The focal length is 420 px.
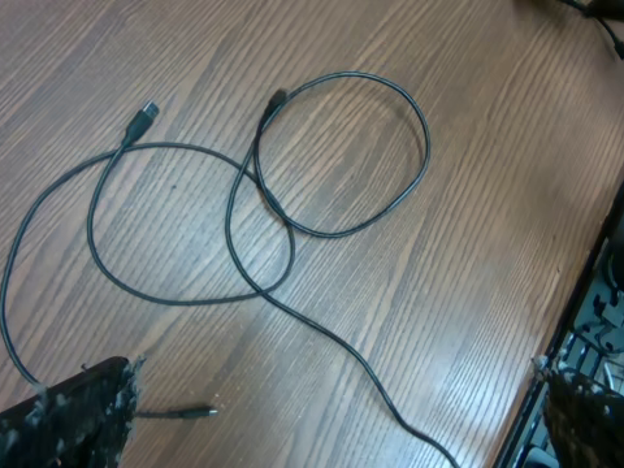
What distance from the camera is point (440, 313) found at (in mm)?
446

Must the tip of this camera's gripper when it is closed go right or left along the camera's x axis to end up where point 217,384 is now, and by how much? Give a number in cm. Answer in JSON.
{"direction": "left", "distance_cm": 9.3}

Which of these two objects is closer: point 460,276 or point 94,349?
point 94,349

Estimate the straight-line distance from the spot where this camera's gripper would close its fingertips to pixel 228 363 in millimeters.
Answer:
332

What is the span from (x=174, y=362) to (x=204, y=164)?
0.189 meters

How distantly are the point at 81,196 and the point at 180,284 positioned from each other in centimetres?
12.0

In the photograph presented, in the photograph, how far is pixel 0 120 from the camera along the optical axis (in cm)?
40.3

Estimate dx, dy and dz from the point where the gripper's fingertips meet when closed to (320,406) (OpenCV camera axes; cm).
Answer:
(0.2, 13.4, 31.7)

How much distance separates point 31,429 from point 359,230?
1.277 feet

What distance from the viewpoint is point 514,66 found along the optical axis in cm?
50.9

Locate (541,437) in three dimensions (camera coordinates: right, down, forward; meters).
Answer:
(0.241, 0.214, 0.423)

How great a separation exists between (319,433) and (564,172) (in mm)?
419

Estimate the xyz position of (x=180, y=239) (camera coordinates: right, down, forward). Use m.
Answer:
(-0.124, 0.006, 0.413)

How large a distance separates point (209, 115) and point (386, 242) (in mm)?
224

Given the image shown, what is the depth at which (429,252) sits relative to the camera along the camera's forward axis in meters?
0.455

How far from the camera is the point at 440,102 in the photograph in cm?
48.4

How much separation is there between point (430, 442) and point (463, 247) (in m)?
0.209

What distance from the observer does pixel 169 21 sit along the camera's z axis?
443 millimetres

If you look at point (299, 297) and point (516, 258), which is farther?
point (516, 258)

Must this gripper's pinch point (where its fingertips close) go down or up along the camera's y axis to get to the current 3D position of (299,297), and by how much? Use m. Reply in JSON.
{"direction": "down", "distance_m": 0.029}

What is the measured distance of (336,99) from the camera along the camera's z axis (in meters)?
0.462

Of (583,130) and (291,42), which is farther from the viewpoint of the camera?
(583,130)

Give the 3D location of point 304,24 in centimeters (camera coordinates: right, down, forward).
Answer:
(-0.7, -23.2, 46.9)

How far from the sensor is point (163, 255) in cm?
40.8

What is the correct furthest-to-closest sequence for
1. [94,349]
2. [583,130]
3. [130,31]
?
[583,130]
[130,31]
[94,349]

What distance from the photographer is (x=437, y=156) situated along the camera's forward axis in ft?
1.551

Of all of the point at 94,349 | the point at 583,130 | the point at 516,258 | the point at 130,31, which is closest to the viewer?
the point at 94,349
